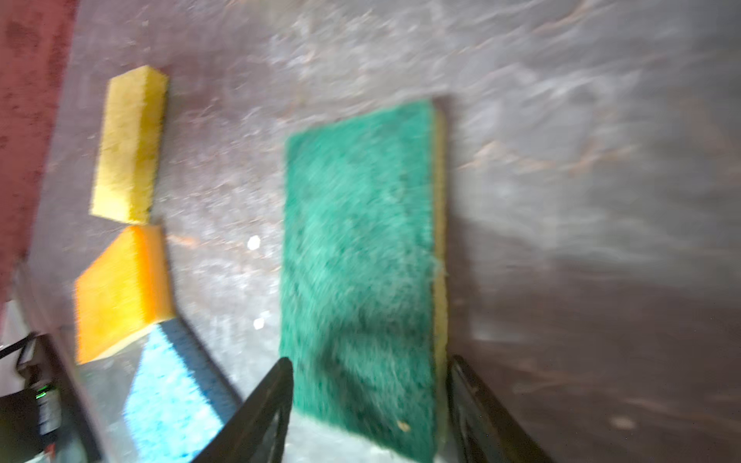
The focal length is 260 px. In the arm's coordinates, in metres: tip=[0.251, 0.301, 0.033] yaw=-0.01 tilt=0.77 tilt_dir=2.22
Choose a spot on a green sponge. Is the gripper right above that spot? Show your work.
Green sponge: at (364, 330)
Where the gripper would land: (366, 370)
Offset right in the image ~ -0.001 m
Offset up in the image ~ 0.014 m
Image right, in the arm's axes = (cos(yaw), sin(yaw)) = (cos(-0.01), sin(-0.01)) = (1.000, -0.010)
Image up, in the arm's axes = (-sin(yaw), cos(yaw)) = (0.010, 1.000)
Move = offset right * image right + offset up * image up = -0.001 * (1.000, -0.010) + 0.014 * (0.010, 1.000) = (-0.001, 0.014) m
New position = tip + move = (0.251, 0.301) + (-0.001, 0.014) = (0.250, 0.315) m
Distance to move = sqrt((-0.001)**2 + 0.014**2) = 0.014 m
Lined up (within 0.02 m)? 0.014 < 0.02, so yes
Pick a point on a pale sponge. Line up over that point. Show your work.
Pale sponge: at (137, 89)
Where the gripper would land: (366, 370)
Offset right in the image ~ -0.210 m
Offset up in the image ~ 0.168 m
Image right, in the arm's axes = (cos(yaw), sin(yaw)) = (cos(-0.01), sin(-0.01)) = (1.000, -0.010)
Image up, in the arm's axes = (-sin(yaw), cos(yaw)) = (0.010, 1.000)
Move = offset right * image right + offset up * image up = -0.210 * (1.000, -0.010) + 0.168 * (0.010, 1.000) = (-0.208, 0.170) m
New position = tip + move = (0.251, 0.301) + (-0.208, 0.170) = (0.043, 0.471) m
Distance to move = sqrt((-0.208)**2 + 0.170**2) = 0.269 m
Already lined up (within 0.02 m)? 0.269 >= 0.02, so no
